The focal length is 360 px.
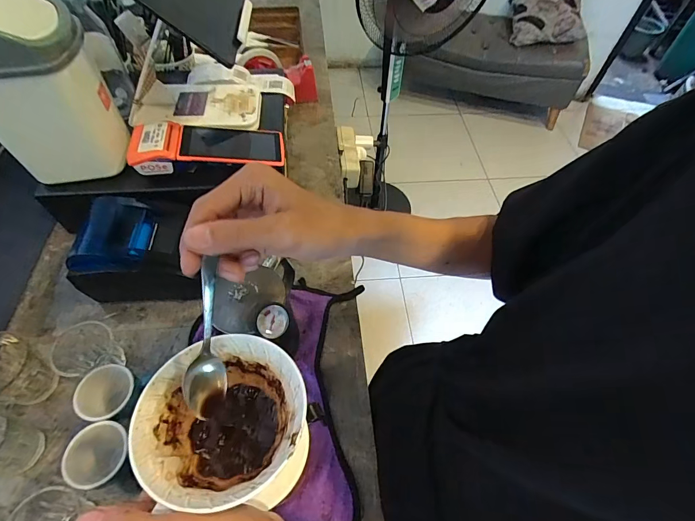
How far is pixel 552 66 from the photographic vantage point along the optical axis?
79.51 inches

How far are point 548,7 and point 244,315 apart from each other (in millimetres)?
2511

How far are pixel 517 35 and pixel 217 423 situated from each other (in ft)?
8.070

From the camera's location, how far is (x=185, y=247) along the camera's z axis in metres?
0.218

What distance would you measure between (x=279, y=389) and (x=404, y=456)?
0.653ft

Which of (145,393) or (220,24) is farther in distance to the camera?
(220,24)

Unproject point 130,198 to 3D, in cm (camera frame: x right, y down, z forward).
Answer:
(-31.6, -9.0, 52.8)

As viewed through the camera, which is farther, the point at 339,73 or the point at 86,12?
the point at 339,73

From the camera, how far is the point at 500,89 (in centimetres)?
217.1

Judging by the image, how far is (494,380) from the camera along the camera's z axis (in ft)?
0.951

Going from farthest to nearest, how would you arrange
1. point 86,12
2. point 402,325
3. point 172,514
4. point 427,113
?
point 427,113 > point 402,325 > point 86,12 > point 172,514

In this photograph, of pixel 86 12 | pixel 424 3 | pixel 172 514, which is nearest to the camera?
pixel 172 514

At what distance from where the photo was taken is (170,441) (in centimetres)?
25.5

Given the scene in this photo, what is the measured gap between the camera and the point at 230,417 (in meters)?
0.281

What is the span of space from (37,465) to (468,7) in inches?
54.21

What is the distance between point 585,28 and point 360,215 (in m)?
2.435

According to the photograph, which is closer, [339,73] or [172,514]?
[172,514]

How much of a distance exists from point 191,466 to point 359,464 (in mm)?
248

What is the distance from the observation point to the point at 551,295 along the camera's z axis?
10.38 inches

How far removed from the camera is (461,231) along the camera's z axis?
355mm

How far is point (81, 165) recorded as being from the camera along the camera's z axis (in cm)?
50.6

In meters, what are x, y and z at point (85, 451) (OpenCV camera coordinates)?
(-0.288, 0.210, 0.399)

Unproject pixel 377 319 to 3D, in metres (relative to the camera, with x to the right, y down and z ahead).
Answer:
(0.099, 0.198, 1.211)
